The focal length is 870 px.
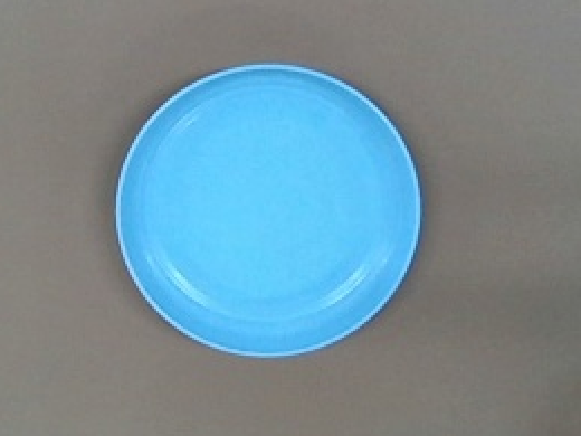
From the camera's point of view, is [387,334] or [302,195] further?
[387,334]

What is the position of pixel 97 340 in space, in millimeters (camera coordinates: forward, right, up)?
(613, -138, -87)

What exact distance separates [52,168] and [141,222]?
72 mm

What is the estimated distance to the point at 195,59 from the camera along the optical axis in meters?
0.561

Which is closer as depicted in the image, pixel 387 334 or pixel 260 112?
pixel 260 112

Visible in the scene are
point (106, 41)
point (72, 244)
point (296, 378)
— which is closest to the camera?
point (106, 41)

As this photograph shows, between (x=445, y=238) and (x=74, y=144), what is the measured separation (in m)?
0.261

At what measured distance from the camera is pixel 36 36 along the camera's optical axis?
21.69 inches

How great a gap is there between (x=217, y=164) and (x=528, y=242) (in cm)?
22.2

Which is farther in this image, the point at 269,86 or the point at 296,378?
the point at 296,378

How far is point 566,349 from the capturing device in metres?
0.635

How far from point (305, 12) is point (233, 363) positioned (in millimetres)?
251

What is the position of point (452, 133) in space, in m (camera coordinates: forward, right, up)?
(0.585, 0.108, 0.057)

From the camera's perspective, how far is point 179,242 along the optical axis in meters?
0.582

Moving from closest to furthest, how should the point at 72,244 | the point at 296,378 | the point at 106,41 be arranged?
the point at 106,41 < the point at 72,244 < the point at 296,378

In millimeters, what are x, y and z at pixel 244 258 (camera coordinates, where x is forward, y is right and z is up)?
(590, -32, -27)

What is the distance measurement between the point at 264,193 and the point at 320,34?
111mm

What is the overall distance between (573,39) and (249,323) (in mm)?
287

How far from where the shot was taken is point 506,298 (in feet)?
2.038

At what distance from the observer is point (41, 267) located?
595mm

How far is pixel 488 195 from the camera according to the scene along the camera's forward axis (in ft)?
1.966

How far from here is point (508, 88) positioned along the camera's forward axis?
579mm

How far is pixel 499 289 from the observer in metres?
0.619
